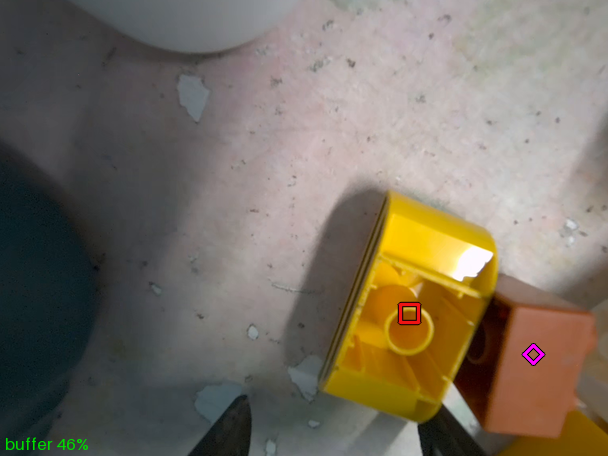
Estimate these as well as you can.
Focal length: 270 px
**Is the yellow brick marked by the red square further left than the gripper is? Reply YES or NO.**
NO

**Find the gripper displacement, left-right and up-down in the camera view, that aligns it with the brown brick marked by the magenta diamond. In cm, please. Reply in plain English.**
Slide 4.9 centimeters to the right and 3.7 centimeters up.

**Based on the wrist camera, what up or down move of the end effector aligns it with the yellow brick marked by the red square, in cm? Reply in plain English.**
Should be 3.8 centimeters up.

